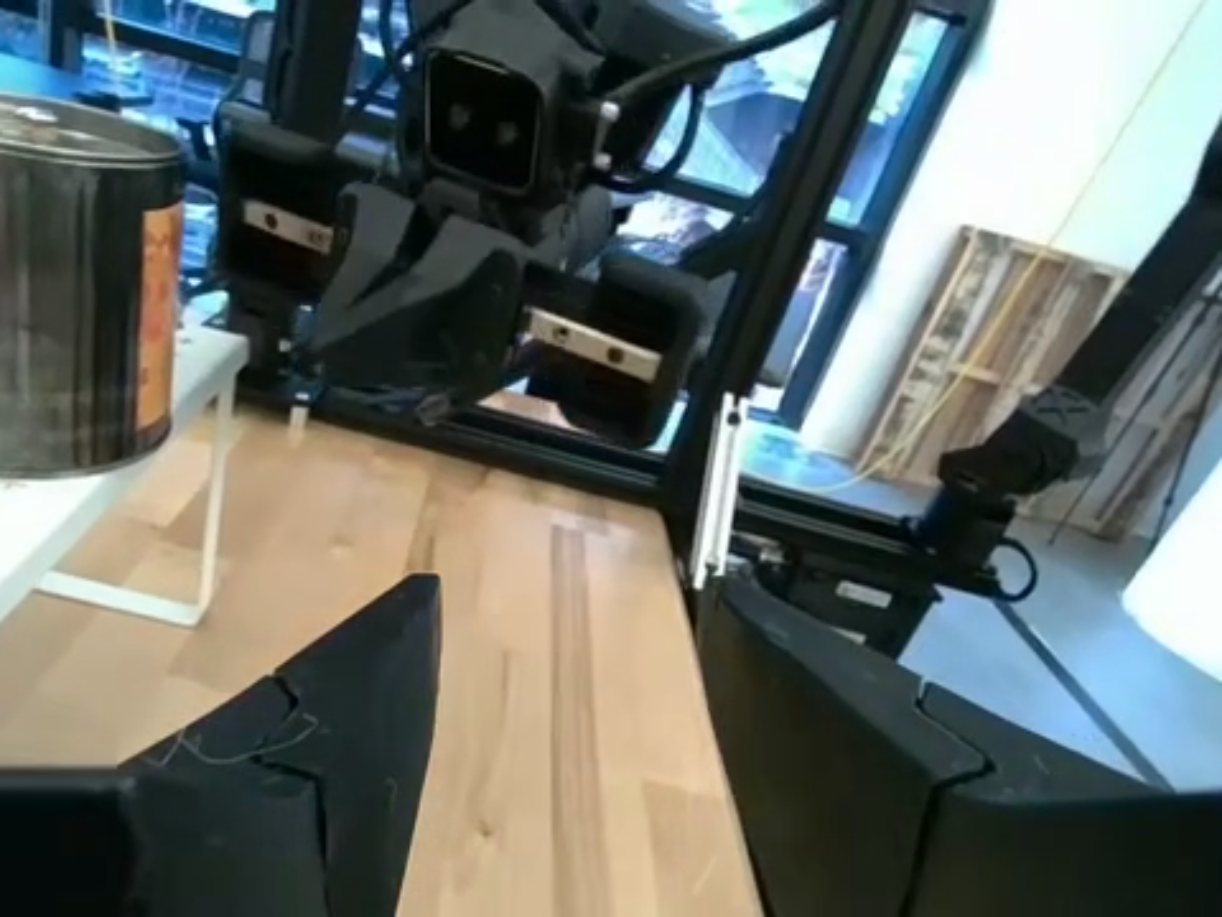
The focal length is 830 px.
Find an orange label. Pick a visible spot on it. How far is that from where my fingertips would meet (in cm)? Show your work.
Where the fingertips would meet: at (567, 611), depth ≈ 11.0 cm
Orange label: at (164, 220), depth ≈ 22.8 cm
Forward = object depth - fingertip depth = 22.8 - 11.0 = 11.8 cm
Right of the fingertips ≈ -10.1 cm
Down from the fingertips ≈ -8.8 cm
Distance = √(forward² + right² + down²) = √(11.8² + (-10.1)² + (-8.8)²) = 17.9 cm
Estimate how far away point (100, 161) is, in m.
0.207
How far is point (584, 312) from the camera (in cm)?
28.8
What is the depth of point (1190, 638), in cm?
281.1
